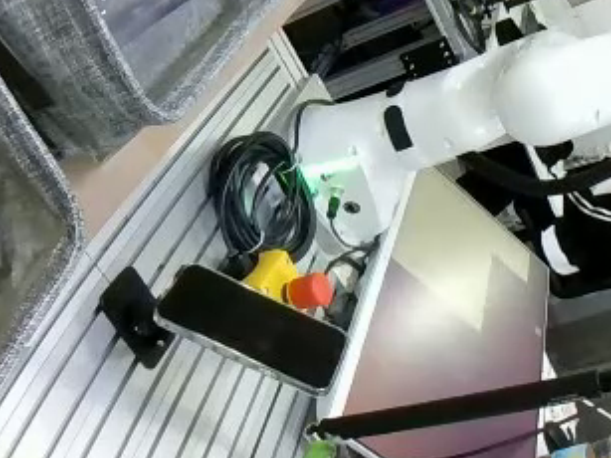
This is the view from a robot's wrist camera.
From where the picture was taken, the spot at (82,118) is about 15 in away.
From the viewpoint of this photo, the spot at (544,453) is 48 in away.
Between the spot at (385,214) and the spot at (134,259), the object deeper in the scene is the spot at (385,214).
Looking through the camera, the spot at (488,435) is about 37 in away.
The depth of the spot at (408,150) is 35 in.
